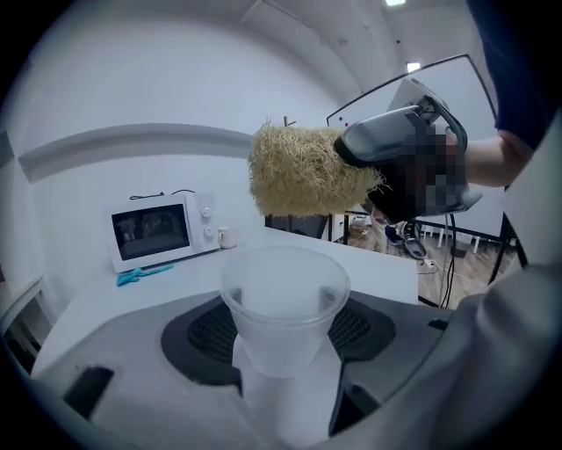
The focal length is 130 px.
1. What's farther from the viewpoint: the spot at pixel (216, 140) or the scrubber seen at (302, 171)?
The spot at pixel (216, 140).
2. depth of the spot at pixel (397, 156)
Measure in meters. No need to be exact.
0.07 m.
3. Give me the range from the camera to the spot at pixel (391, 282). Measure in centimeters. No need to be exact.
25 cm.
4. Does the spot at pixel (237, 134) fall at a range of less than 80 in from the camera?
Yes.
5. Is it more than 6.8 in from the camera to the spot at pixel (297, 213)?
No.
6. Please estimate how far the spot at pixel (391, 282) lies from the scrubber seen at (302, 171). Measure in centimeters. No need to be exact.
36 cm.
